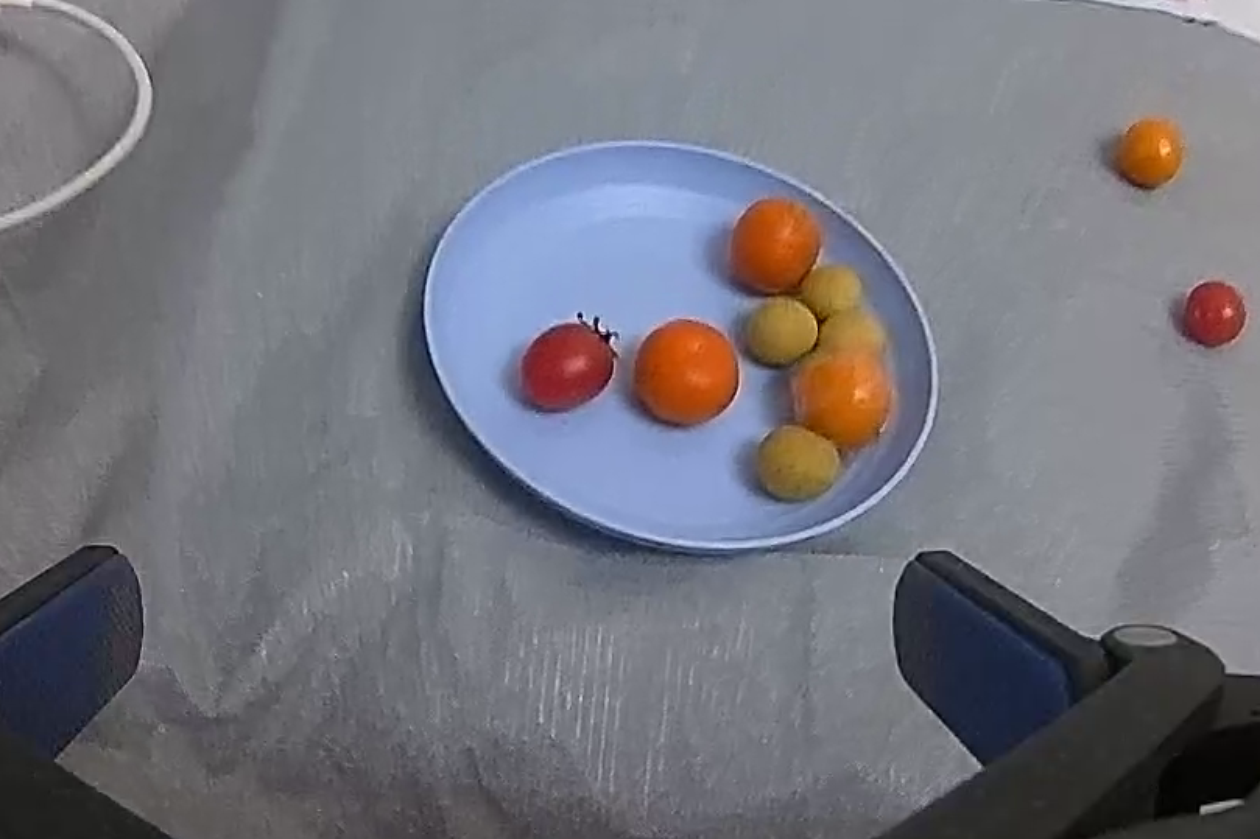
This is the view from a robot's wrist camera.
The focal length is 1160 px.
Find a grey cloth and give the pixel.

281,114

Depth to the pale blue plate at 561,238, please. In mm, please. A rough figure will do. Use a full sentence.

Relative to the camera, the pale blue plate at 561,238 sits at a depth of 468mm.

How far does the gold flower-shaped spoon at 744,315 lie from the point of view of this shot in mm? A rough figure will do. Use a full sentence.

This photo doesn't show any gold flower-shaped spoon.

